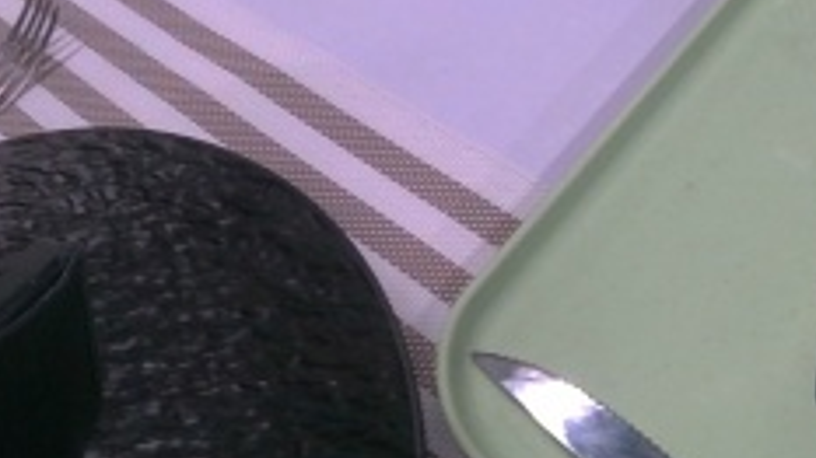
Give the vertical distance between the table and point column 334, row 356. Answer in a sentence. Its height is 1.8 cm.
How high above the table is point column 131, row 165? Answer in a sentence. Its height is 2.0 cm.
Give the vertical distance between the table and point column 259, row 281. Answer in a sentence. It's 1.6 cm up.
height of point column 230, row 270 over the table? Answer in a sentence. It's 1.5 cm up.
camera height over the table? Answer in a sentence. The camera is at 19.3 cm.
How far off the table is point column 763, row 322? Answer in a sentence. It's 0.0 cm up.
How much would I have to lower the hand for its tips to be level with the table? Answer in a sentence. The tips are 9.2 cm up.
